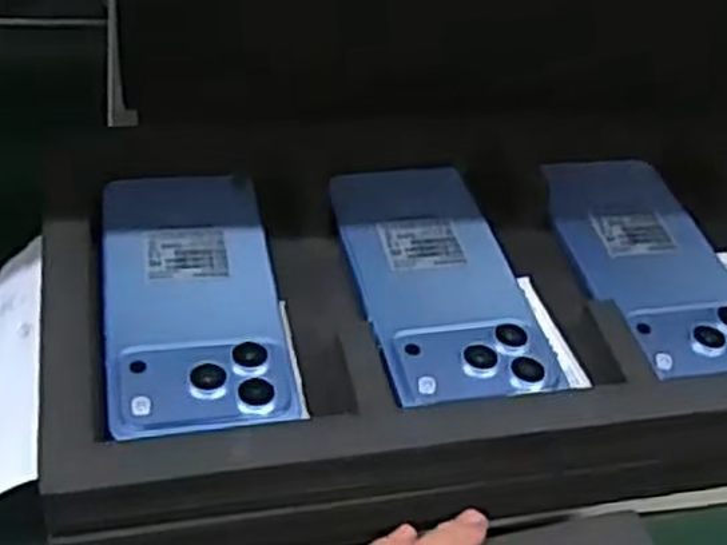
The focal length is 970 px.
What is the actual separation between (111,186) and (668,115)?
0.30 meters

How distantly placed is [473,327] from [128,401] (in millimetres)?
150

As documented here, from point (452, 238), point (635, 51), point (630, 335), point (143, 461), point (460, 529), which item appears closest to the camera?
point (143, 461)

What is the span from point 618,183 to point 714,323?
0.10 m

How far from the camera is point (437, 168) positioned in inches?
19.66

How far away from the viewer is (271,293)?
426 millimetres

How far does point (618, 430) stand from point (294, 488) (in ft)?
0.43

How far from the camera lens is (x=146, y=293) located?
414mm

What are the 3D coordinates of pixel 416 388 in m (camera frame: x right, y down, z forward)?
(0.021, 0.047, 0.394)

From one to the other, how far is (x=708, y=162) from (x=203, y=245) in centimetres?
27.7

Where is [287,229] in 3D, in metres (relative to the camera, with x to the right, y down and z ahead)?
(-0.036, -0.021, 0.463)

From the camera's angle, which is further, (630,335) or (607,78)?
(607,78)

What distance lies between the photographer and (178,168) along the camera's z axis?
1.546 ft

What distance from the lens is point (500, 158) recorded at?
49.9 cm

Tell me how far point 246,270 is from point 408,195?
100 millimetres

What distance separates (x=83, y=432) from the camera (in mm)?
346

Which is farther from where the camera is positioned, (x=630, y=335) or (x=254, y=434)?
(x=630, y=335)

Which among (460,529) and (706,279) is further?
(706,279)

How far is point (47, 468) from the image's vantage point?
0.33 metres

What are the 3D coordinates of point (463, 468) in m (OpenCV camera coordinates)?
(0.039, 0.076, 0.375)

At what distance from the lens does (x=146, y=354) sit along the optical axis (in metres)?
0.39

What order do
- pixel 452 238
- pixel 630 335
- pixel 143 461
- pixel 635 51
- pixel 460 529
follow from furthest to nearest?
1. pixel 635 51
2. pixel 452 238
3. pixel 630 335
4. pixel 460 529
5. pixel 143 461

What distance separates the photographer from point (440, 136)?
1.635ft
